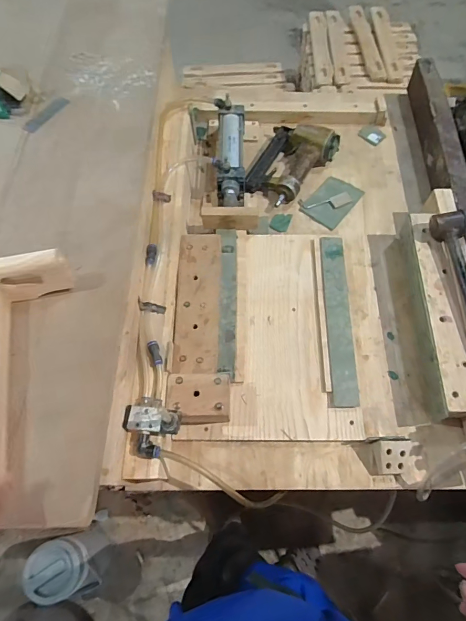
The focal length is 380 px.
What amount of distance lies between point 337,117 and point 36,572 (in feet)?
4.74

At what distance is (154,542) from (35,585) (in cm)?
37.9

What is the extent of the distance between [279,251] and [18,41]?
2.351 feet

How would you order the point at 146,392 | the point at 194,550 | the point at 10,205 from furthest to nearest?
1. the point at 194,550
2. the point at 10,205
3. the point at 146,392

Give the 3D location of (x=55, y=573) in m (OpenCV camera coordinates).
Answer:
(-0.485, 0.727, 1.032)

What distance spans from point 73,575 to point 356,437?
93.1 cm

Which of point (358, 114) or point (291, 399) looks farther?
point (358, 114)

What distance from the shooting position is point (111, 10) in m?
0.93

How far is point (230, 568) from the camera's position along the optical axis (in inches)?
22.64

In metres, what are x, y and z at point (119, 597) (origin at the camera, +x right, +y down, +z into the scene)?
(-0.368, 0.943, 1.211)

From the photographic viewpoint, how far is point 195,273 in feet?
2.37

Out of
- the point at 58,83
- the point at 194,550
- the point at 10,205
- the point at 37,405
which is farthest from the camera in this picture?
the point at 194,550

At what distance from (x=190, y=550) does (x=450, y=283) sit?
3.942 ft

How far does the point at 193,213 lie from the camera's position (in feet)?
2.82

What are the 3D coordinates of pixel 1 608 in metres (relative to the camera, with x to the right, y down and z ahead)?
(-0.747, 0.972, 1.226)

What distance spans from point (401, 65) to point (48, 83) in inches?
56.99

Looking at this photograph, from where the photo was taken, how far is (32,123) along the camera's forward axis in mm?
778

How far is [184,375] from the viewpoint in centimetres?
62.4

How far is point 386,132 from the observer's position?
96.3cm

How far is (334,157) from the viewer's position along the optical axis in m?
0.92

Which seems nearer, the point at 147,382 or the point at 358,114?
the point at 147,382

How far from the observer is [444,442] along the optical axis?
24.91 inches

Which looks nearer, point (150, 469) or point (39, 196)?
point (150, 469)
